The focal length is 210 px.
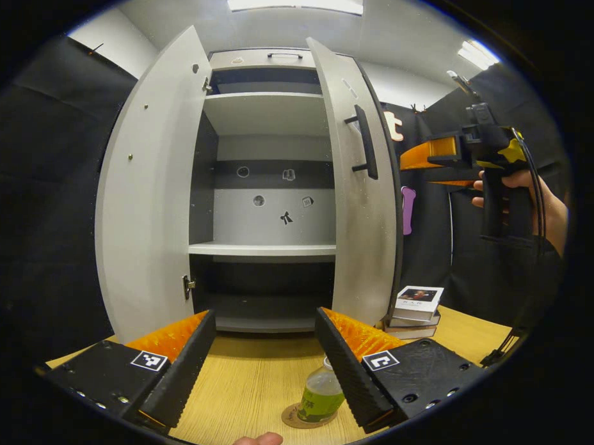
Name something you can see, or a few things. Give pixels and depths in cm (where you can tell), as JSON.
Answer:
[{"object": "coaster", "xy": [290, 417]}, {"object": "table", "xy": [255, 379]}, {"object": "bottle", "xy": [320, 395]}, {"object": "cabinet", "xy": [267, 181], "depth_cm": 67.3}]

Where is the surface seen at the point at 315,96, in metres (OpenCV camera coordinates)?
(0.062, -0.376, 0.452)

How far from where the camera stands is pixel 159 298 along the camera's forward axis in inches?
9.30

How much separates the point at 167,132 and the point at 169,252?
22.3 cm

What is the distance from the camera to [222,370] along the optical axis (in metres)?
0.342

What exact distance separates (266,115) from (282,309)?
2.076ft

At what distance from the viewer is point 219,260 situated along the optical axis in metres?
0.633

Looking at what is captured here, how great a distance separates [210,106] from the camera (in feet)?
1.462

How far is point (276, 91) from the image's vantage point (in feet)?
1.913

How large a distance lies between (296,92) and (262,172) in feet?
1.177

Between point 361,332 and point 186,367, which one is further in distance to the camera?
point 361,332

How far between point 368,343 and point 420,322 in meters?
0.547

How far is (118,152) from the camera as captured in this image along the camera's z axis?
0.138 metres

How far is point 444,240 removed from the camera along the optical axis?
98.5 cm

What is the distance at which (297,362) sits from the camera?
41.1cm

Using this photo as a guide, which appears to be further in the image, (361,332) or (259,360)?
(259,360)

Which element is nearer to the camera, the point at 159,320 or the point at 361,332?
the point at 361,332

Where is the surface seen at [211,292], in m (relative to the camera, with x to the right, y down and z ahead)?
(-0.258, 0.248, 0.568)
